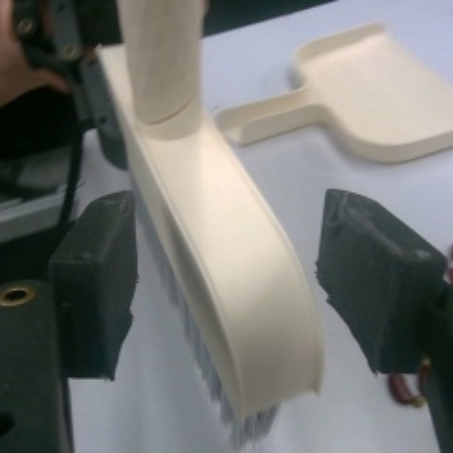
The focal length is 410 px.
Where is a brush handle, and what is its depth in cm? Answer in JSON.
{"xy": [159, 23], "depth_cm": 10.1}
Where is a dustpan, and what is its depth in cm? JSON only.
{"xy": [399, 116], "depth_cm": 31.7}
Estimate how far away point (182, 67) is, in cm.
11.0
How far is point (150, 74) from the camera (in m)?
0.110
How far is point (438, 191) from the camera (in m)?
0.263
